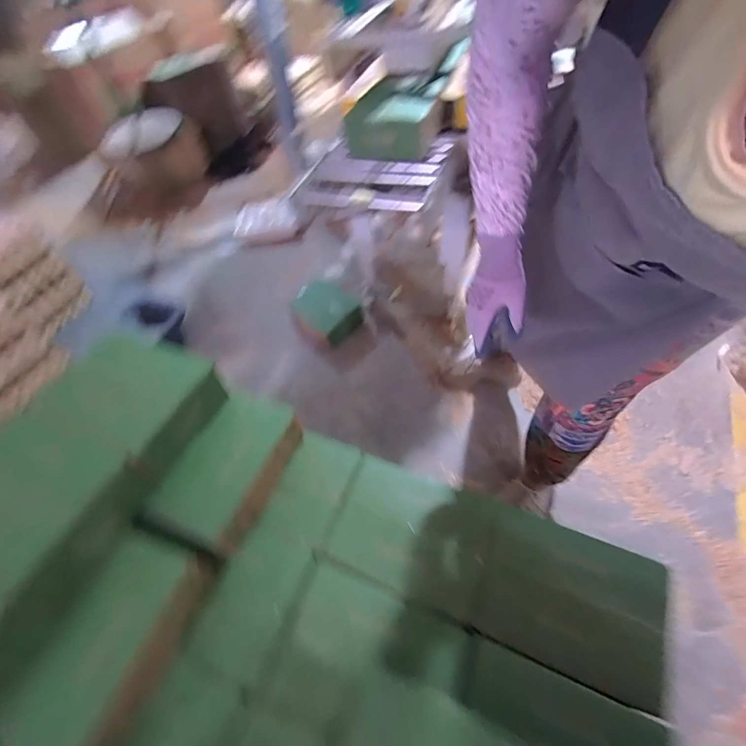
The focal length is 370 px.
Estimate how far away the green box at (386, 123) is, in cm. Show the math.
Edge pixels: (343, 118), (440, 118)
Physical size ≈ 24.2 cm
Apparent size = 440 - 343 = 97 px
Depth = focal length * physical size / apparent size = 370 * 24.2 / 97 = 92.3 cm
